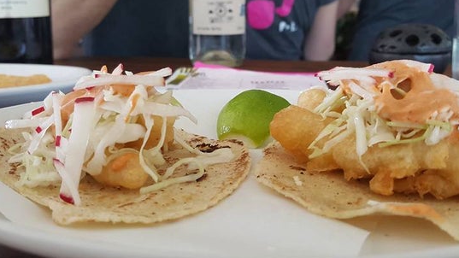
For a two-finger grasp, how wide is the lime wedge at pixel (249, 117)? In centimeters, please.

3 centimeters or so.

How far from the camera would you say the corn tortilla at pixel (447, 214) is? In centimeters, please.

Estimated at 39 centimeters.

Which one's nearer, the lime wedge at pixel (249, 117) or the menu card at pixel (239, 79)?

Going with the lime wedge.

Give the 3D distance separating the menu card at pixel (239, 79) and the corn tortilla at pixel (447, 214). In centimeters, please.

Roughly 32 centimeters in a straight line.

